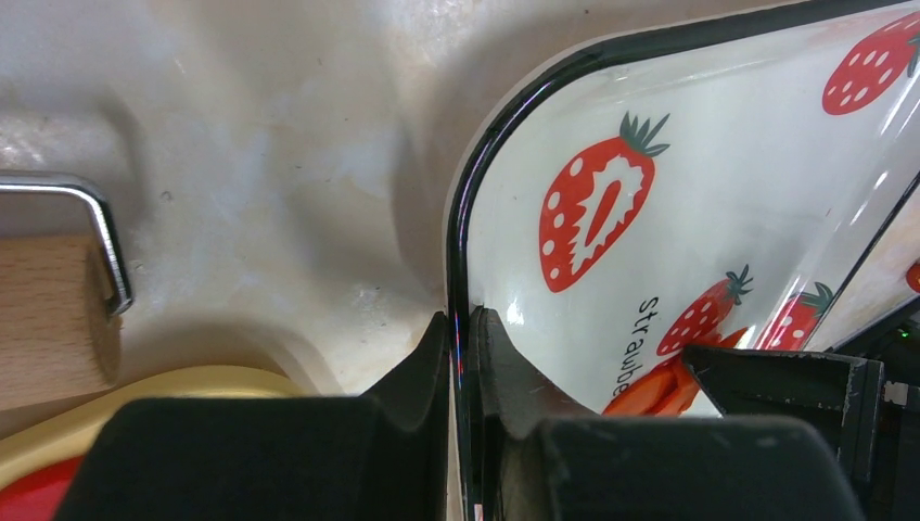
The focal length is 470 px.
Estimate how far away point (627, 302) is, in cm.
20.1
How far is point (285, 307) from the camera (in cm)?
13.0
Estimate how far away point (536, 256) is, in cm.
15.5
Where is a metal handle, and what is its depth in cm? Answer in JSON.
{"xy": [17, 181], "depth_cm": 8.4}
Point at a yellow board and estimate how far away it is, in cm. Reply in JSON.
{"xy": [59, 439], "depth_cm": 3.2}
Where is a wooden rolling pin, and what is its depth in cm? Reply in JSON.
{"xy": [59, 328], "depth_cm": 7.8}
